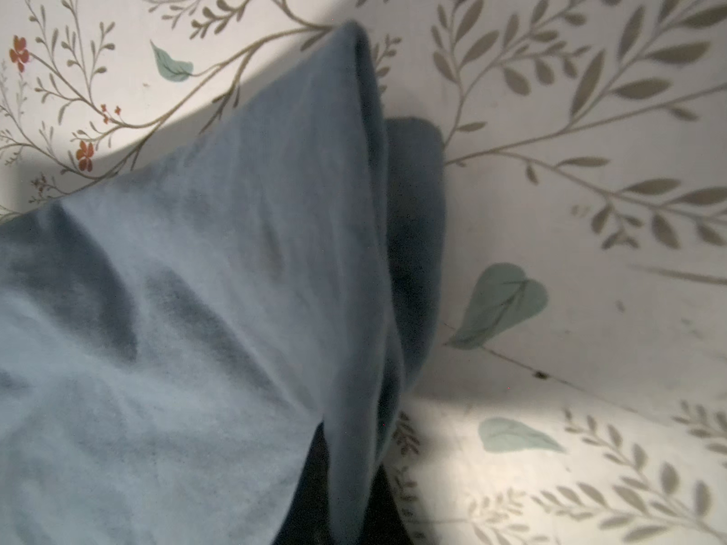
Q1. Depth check: is the point at (431, 296) in front of the point at (147, 125) from the camera's point of view?
A: No
B: Yes
A1. B

Q2. How far off is the point at (681, 365) from whoever took this picture?
A: 84 mm
B: 286 mm
C: 190 mm
D: 127 mm
A2. A

Q3. Estimate, in the real 3D scene, the distance from the point at (147, 125) to the point at (484, 282).
A: 50 mm
B: 88 mm
C: 156 mm
A3. C

Q4. what is distance of the point at (608, 479) to the camera
A: 94 mm
B: 192 mm
C: 65 mm
D: 134 mm
A4. A

Q5. Is the point at (682, 220) out past 200 mm from the camera?
A: No
B: Yes
A5. A

Q6. Find the distance between the point at (71, 407) and the camera.
A: 287 mm
B: 90 mm
C: 132 mm
D: 195 mm
A6. C

Q7. So how far away from us is the point at (484, 282) in this picture?
A: 97 mm
B: 188 mm
A7. A

